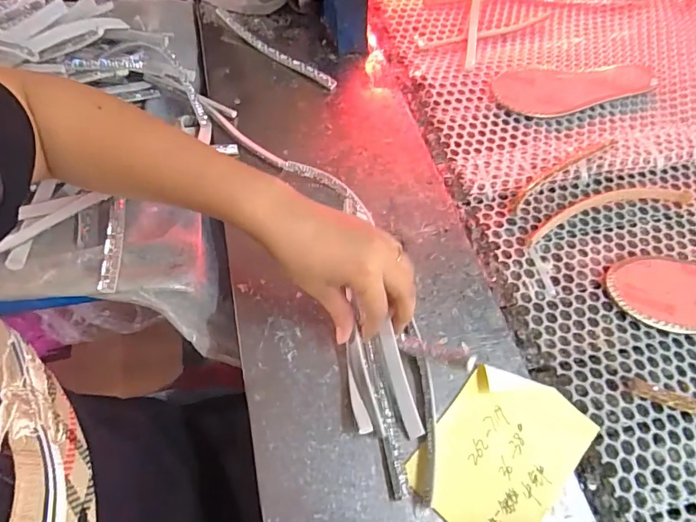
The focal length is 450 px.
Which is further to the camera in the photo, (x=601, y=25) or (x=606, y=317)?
(x=601, y=25)

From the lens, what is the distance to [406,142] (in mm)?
525

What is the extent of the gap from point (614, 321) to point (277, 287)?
1.071 ft

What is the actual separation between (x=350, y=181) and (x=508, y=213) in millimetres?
178

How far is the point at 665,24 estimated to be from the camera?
674 millimetres

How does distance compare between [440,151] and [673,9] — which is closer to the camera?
[440,151]

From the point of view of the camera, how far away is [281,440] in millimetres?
350

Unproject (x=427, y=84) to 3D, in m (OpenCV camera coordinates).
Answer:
(0.104, -0.231, 0.593)

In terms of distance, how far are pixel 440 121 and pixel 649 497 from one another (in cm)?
43.9

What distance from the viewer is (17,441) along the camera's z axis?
201mm

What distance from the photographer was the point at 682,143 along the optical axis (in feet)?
1.82

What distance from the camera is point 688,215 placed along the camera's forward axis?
505 millimetres

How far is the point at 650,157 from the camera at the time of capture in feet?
1.79

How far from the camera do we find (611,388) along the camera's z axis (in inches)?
15.47

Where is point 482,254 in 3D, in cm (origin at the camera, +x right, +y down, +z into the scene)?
(14.2, -0.7, 47.6)

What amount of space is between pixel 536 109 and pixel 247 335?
0.45 meters

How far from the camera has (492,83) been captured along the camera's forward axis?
590 millimetres

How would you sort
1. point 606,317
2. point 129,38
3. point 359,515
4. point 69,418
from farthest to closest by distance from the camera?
point 129,38
point 606,317
point 359,515
point 69,418

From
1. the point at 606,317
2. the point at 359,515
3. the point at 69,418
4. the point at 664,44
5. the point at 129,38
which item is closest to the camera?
the point at 69,418

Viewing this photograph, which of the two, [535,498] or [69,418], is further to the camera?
[535,498]

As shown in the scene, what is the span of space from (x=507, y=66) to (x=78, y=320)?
2.363 ft

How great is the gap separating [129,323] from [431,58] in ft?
1.95

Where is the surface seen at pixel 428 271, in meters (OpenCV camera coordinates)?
(0.078, 0.010, 0.437)
